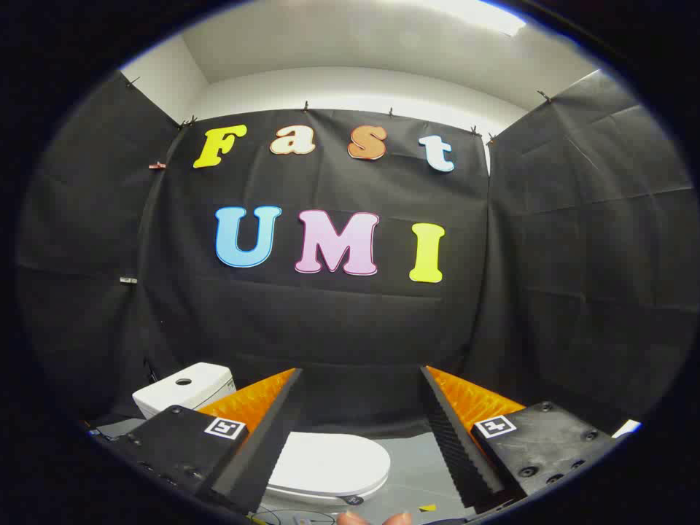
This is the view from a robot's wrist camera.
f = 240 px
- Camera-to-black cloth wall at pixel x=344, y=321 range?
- approx. 968 mm
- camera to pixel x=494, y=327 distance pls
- approx. 881 mm
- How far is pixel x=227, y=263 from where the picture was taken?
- approx. 962 mm
